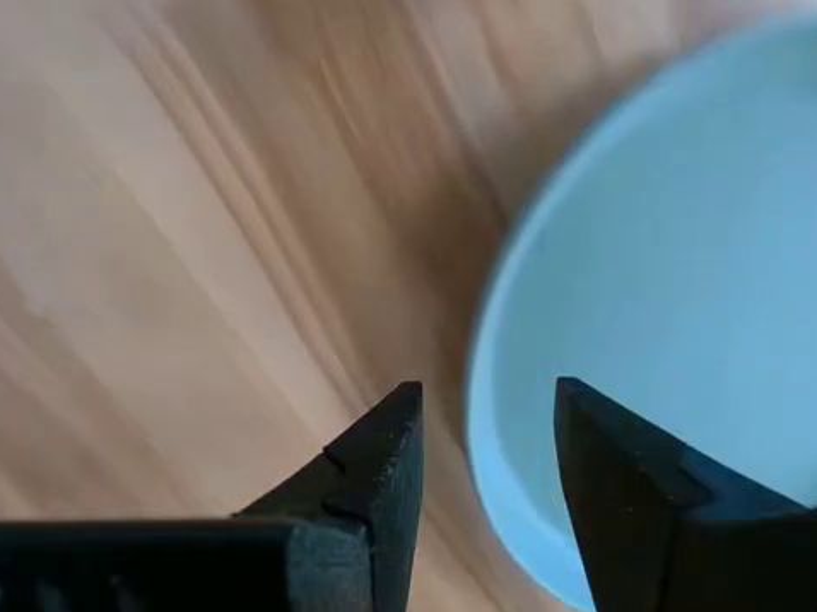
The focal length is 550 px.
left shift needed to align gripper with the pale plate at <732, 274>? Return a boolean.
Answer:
false
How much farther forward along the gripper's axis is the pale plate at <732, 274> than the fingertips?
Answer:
61 millimetres.
